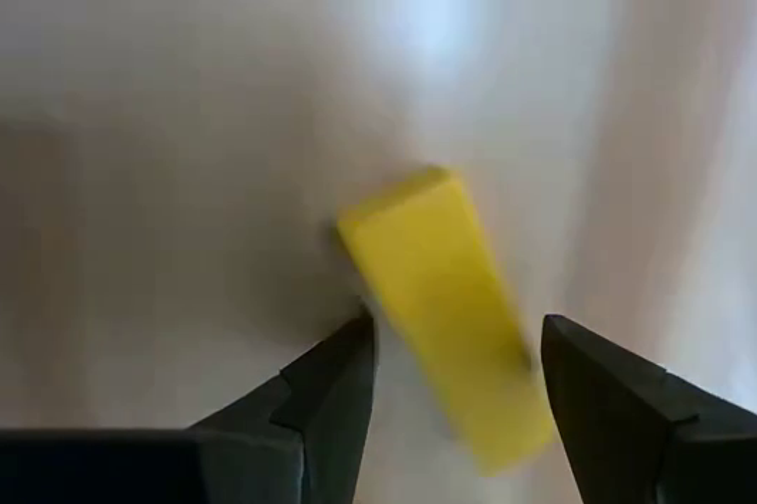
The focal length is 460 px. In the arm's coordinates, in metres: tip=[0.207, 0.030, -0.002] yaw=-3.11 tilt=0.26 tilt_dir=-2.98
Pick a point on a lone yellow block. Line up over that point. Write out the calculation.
Lone yellow block: pixel (445, 330)
Spot straight below the gripper: (454, 336)
Gap right in the image ≈ -0.006 m
Gap up in the image ≈ 0.007 m
Image right, in the arm's axes = (cos(yaw), sin(yaw)) = (cos(-3.11), sin(-3.11)) = (-1.000, -0.032)
Image up, in the arm's axes = (-sin(yaw), cos(yaw)) = (0.032, -1.000)
Move = gap right × image right + gap up × image up = -0.006 × (-1.000, -0.032) + 0.007 × (0.032, -1.000) = (0.006, -0.007) m
Goal = tip + move = (0.207, 0.030) + (0.006, -0.007) = (0.213, 0.023) m
Distance to move = √(0.006² + (-0.007)²) = 0.009 m
Already lined up (within 0.02 m)? 0.009 < 0.02, so yes
